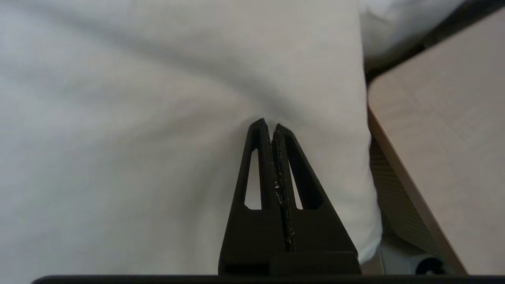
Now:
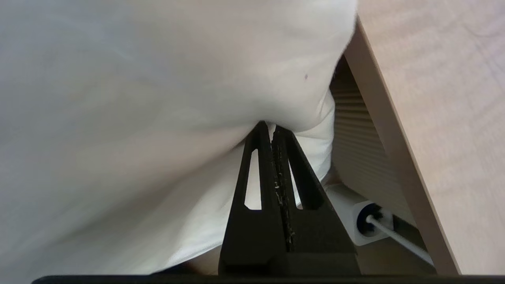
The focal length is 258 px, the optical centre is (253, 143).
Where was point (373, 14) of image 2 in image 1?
[385, 104]
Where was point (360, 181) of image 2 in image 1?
[414, 231]
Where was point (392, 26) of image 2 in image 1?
[397, 109]
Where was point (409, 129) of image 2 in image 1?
[416, 168]
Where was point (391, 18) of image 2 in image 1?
[396, 105]
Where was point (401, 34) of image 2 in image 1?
[403, 114]
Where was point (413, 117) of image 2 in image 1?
[418, 161]
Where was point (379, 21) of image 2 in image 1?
[388, 107]
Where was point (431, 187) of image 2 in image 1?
[437, 207]
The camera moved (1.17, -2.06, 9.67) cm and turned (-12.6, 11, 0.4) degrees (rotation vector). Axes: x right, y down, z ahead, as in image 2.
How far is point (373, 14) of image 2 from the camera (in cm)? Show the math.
Same point in image 1: (385, 104)
Lens distortion: small
Without the rotation = (385, 104) rotated by (12.6, -11, -0.4) degrees = (332, 48)
Parallax in x = 332 - 373 = -41 px
Pixels from centre = 332 - 253 = 79 px
Depth = (focal length * move right - pixels from centre * move ahead) / parallax = (258 * 1.17 - 79 * 9.67) / (-41) = (301.86 - 763.93) / (-41) = -462.07 / (-41) = 11.3 cm
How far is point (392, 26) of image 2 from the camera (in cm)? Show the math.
Same point in image 1: (397, 109)
Lens distortion: small
Without the rotation = (397, 109) rotated by (12.6, -11, -0.4) degrees = (343, 53)
Parallax in x = 343 - 392 = -49 px
Pixels from centre = 343 - 253 = 90 px
Depth = (focal length * move right - pixels from centre * move ahead) / parallax = (258 * 1.17 - 90 * 9.67) / (-49) = (301.86 - 870.3) / (-49) = -568.44 / (-49) = 11.6 cm
